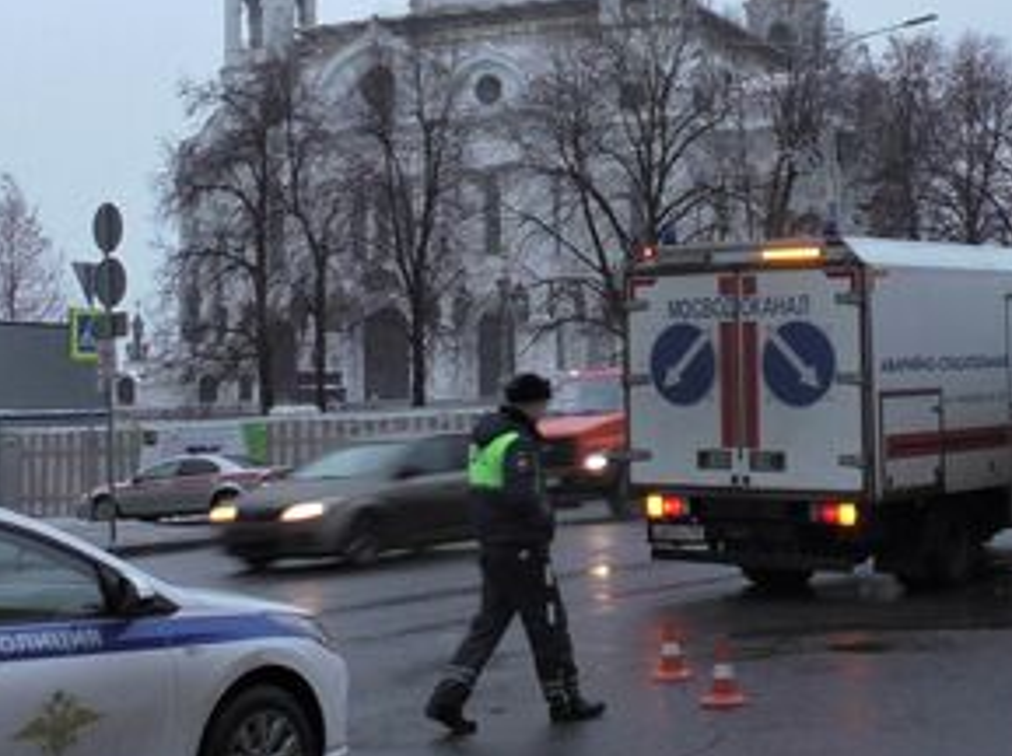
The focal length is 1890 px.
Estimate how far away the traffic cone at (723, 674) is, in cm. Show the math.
Edges: (723, 639), (723, 710)
Actual size ≈ 38.0 cm
Apparent size = 710 − 639 = 71 px
Depth = focal length × actual size / apparent size = 1890 × 38.0 / 71 = 1011.5 cm
